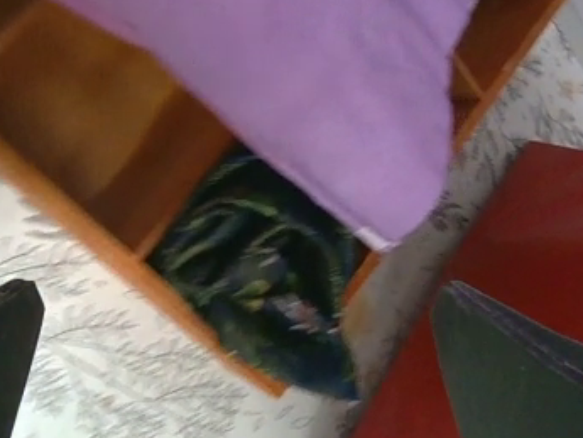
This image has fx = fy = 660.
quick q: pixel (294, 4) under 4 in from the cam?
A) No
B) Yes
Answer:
A) No
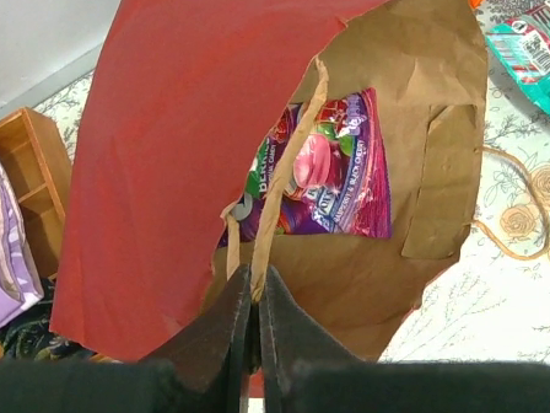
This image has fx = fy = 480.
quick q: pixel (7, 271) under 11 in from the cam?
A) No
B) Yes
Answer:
A) No
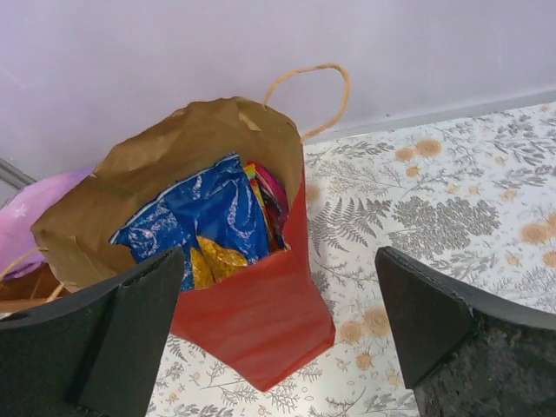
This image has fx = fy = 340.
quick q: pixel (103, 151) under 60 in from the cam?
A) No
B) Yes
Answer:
B) Yes
